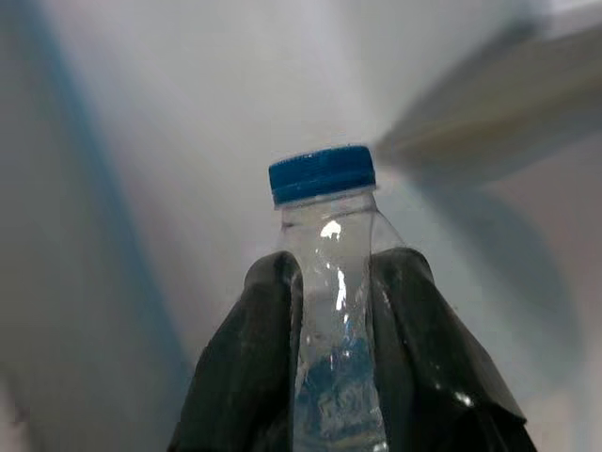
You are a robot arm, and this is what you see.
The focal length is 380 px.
Looking through the camera, point (x=403, y=184) is about 13.3 cm away.
The camera is separated from point (x=263, y=58) by 12.3 cm.
The depth gap between point (x=399, y=335) and the farther point (x=321, y=297) is 2.6 cm.
From the lens, point (x=335, y=357) is about 9.2 cm away.
In camera coordinates, point (x=318, y=410) has a depth of 9.5 cm.
The estimated distance from point (x=403, y=184) to point (x=399, y=335) is 7.5 cm.
The camera sees point (x=420, y=357) at a depth of 6.2 cm.
